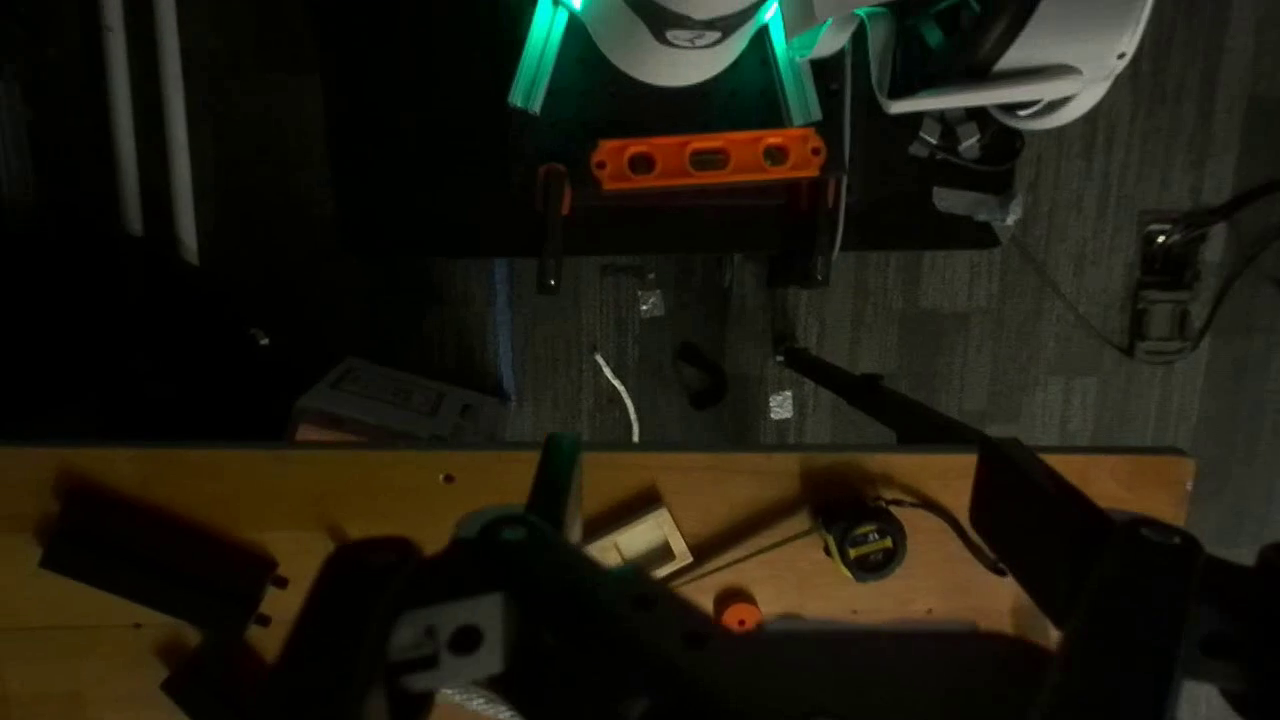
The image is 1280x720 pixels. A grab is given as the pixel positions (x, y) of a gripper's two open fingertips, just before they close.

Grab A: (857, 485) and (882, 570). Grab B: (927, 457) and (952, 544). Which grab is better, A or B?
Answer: A

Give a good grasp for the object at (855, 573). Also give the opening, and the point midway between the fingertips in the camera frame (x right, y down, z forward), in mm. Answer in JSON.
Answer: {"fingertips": [[811, 541], [879, 483]], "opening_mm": 73, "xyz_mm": [165, 122, 600]}

